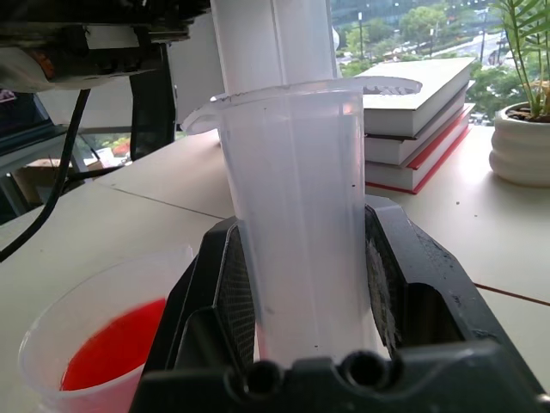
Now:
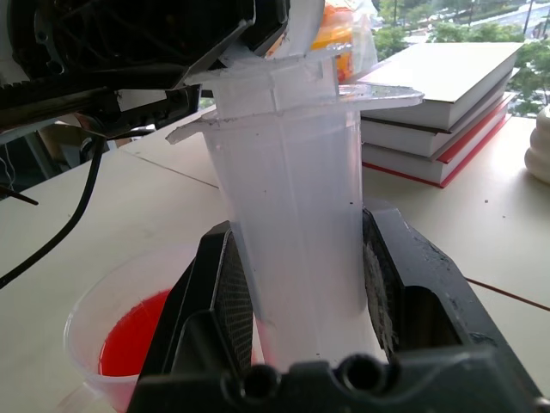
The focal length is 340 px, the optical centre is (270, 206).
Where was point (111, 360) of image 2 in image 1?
[75, 383]
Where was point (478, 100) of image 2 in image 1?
[439, 109]
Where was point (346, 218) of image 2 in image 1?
moved
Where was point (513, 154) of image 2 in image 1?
[478, 158]
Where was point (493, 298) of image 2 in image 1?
hidden
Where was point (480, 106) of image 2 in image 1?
[442, 114]
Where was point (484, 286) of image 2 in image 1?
hidden
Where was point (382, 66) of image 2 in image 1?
hidden
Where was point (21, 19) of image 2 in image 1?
out of view
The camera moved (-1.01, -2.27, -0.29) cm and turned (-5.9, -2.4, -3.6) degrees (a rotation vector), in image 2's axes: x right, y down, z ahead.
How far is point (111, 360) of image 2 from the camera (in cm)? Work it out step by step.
Match in image 1: (75, 383)
Lens distortion: small
With the camera's turn undone = (75, 383) rotated by (5.9, 2.4, 3.6) degrees = (93, 326)
Disparity in y = 326 − 360 = -34 px
Pixels from centre = 326 − 206 = 120 px
Depth = (focal length × move down − pixels from centre × move ahead) ÷ disparity = (340 × (-2.27) − 120 × (-0.29)) ÷ (-34) = (-771.8 − (-34.8)) ÷ (-34) = -737 ÷ (-34) = 21.7 cm
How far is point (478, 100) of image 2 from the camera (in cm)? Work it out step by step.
Match in image 1: (439, 109)
Lens distortion: small
With the camera's turn undone = (439, 109) rotated by (5.9, 2.4, 3.6) degrees = (471, 79)
Disparity in y = 79 − 100 = -21 px
Pixels from centre = 79 − 206 = -127 px
Depth = (focal length × move down − pixels from centre × move ahead) ÷ disparity = (340 × (-2.27) − (-127) × (-0.29)) ÷ (-21) = (-771.8 − 36.83) ÷ (-21) = -808.63 ÷ (-21) = 38.5 cm
